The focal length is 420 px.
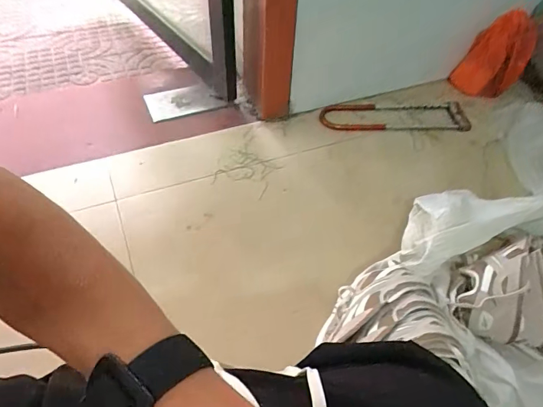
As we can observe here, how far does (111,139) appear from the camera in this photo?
3.557 feet

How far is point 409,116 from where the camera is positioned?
1.11 meters

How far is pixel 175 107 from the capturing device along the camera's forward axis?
113.9 cm

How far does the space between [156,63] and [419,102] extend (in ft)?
2.78

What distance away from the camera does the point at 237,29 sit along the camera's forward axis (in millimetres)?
1065

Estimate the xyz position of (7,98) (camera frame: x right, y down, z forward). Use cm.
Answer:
(-78.0, -31.0, 123.7)

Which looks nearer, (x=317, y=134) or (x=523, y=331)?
(x=523, y=331)

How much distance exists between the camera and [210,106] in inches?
44.69

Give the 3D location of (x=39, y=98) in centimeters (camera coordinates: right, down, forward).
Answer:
(-67.5, -30.6, 121.5)

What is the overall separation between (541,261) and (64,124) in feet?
3.71

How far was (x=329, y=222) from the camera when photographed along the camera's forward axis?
89.7 cm

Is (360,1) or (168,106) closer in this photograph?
(360,1)

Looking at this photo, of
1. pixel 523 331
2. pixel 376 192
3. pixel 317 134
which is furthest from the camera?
pixel 317 134

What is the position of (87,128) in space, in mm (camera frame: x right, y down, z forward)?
(-482, -196, 1095)

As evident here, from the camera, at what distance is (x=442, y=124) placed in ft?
3.57

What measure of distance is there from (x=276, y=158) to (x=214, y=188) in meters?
0.17

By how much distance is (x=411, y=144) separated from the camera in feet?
3.45

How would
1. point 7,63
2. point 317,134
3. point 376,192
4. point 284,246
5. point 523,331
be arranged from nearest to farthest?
point 523,331
point 284,246
point 376,192
point 317,134
point 7,63

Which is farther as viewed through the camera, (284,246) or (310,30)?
(310,30)

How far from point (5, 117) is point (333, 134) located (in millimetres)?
842

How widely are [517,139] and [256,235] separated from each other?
28.05 inches

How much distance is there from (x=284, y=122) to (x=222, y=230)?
0.37 m

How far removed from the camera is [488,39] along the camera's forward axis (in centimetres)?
112.8
